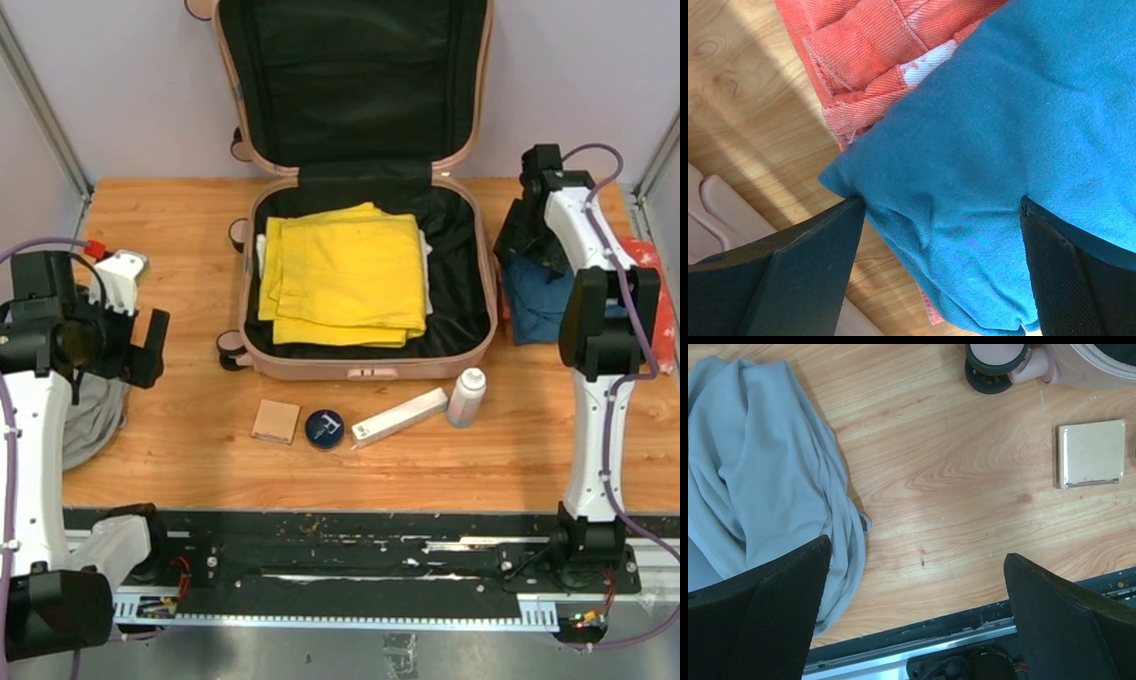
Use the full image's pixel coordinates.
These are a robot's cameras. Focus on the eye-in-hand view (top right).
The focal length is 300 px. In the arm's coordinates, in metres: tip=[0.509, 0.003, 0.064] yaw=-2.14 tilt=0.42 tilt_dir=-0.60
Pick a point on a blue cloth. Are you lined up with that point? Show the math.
Blue cloth: pixel (1113, 117)
Going straight down, the gripper lands at: (938, 204)
Offset right in the image ≈ 0.073 m
Offset up in the image ≈ 0.046 m
Image right, in the arm's axes = (cos(yaw), sin(yaw)) = (cos(-2.14), sin(-2.14)) = (-0.539, -0.842)
Image up, in the arm's axes = (-sin(yaw), cos(yaw)) = (0.842, -0.539)
Move = offset right · image right + offset up · image up = 0.073 · (-0.539, -0.842) + 0.046 · (0.842, -0.539) = (-0.001, -0.086) m
Goal = tip + move = (0.509, 0.003) + (-0.001, -0.086) = (0.508, -0.083) m
Distance to move = √((-0.001)² + (-0.086)²) = 0.086 m
Lined up (within 0.02 m)? 0.086 ≥ 0.02, so no
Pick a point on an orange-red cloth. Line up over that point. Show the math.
Orange-red cloth: pixel (866, 46)
Going straight down, the gripper lands at: (938, 204)
Offset right in the image ≈ -0.028 m
Offset up in the image ≈ 0.072 m
Image right, in the arm's axes = (cos(yaw), sin(yaw)) = (cos(-2.14), sin(-2.14)) = (-0.539, -0.842)
Image up, in the arm's axes = (-sin(yaw), cos(yaw)) = (0.842, -0.539)
Move = offset right · image right + offset up · image up = -0.028 · (-0.539, -0.842) + 0.072 · (0.842, -0.539) = (0.076, -0.015) m
Goal = tip + move = (0.509, 0.003) + (0.076, -0.015) = (0.585, -0.012) m
Distance to move = √(0.076² + (-0.015)²) = 0.077 m
Lined up before the move (within 0.02 m)? 0.077 ≥ 0.02, so no
